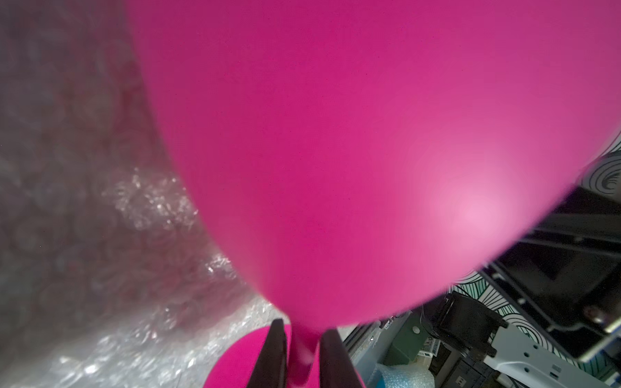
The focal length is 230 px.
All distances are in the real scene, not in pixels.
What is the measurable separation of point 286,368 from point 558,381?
0.442m

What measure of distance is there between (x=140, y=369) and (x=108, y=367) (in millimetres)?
14

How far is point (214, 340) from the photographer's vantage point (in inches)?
4.67

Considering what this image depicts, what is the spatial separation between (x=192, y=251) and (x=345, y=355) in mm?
65

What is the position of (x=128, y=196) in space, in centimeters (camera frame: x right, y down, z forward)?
(-5.3, 0.1, 6.6)

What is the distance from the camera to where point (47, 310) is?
0.204 feet

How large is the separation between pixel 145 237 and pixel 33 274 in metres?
0.025

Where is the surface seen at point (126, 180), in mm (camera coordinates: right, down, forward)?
(-52, -4, 64)

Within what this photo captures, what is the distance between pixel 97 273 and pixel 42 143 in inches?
1.50

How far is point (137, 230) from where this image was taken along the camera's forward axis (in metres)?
0.072

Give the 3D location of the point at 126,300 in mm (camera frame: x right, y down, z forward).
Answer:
(-63, 34, 78)

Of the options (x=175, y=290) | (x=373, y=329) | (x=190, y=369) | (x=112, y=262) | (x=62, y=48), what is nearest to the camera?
(x=62, y=48)

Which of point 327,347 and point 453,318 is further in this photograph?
point 453,318

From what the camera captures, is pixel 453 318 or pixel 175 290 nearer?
pixel 175 290

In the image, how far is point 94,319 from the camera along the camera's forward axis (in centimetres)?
7.2

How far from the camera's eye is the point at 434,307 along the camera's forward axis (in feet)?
1.420

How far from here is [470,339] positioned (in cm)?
37.7

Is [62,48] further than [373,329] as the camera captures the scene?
No

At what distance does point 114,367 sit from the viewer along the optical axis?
84 mm

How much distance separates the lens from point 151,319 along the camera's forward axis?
0.286 feet

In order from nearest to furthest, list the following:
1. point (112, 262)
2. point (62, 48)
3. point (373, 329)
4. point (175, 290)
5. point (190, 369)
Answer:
1. point (62, 48)
2. point (112, 262)
3. point (175, 290)
4. point (190, 369)
5. point (373, 329)

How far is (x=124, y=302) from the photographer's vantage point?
0.254 feet

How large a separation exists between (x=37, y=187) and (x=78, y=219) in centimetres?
1.1
